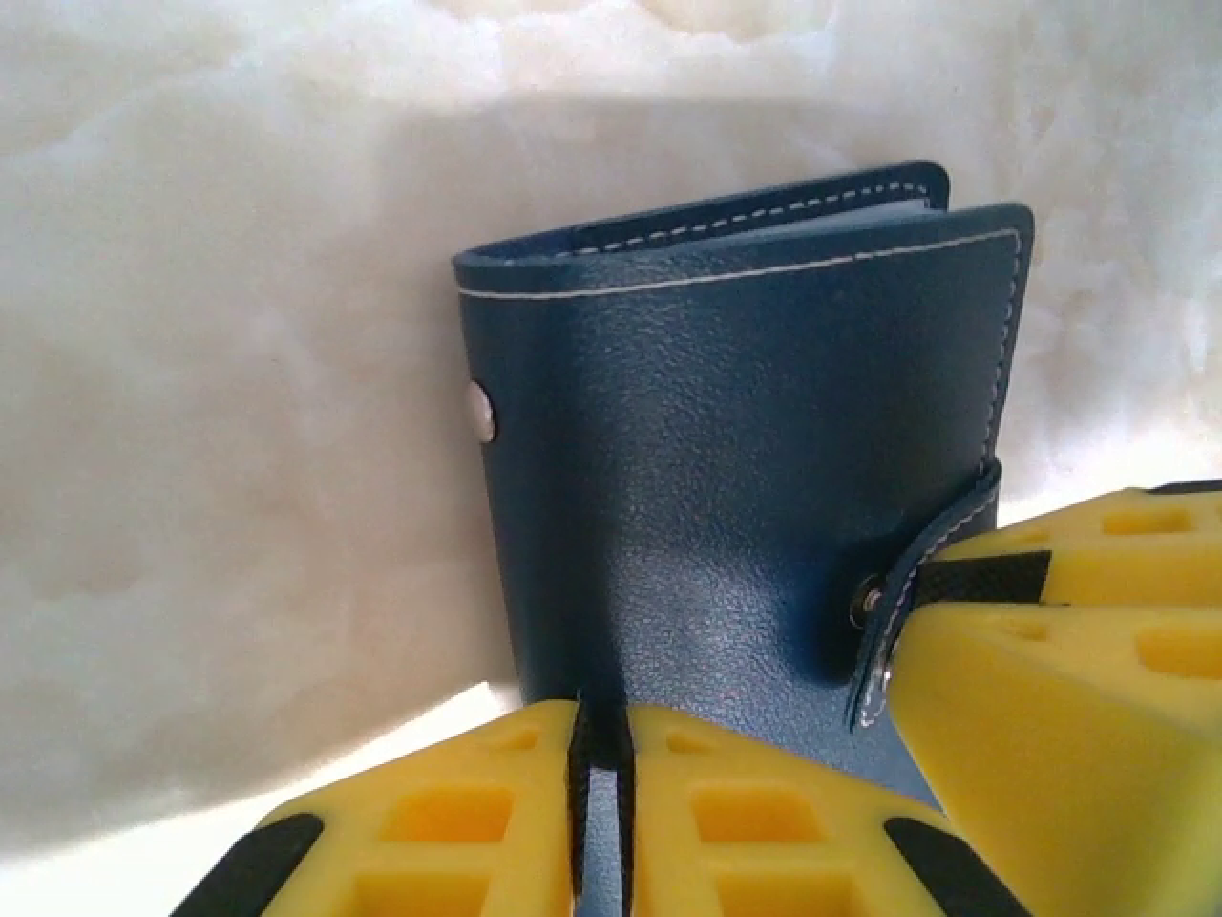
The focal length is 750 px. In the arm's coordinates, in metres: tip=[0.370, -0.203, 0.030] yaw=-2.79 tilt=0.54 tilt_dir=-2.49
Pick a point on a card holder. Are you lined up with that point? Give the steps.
Card holder: at (745, 440)
Where the gripper would land: (604, 739)
Error right in the picture ≈ 0.016 m
Error up in the picture ≈ 0.038 m
Picture right, in the arm's axes = (cos(yaw), sin(yaw)) = (cos(-2.79), sin(-2.79)) = (-0.939, -0.344)
Picture up, in the arm's axes = (-sin(yaw), cos(yaw)) = (0.344, -0.939)
Move = error right × picture right + error up × picture up = 0.016 × (-0.939, -0.344) + 0.038 × (0.344, -0.939) = (-0.002, -0.041) m
Target = tip + move = (0.370, -0.203) + (-0.002, -0.041) = (0.368, -0.244) m
Distance to move = √((-0.002)² + (-0.041)²) = 0.041 m
Lined up (within 0.02 m)? 0.041 ≥ 0.02, so no
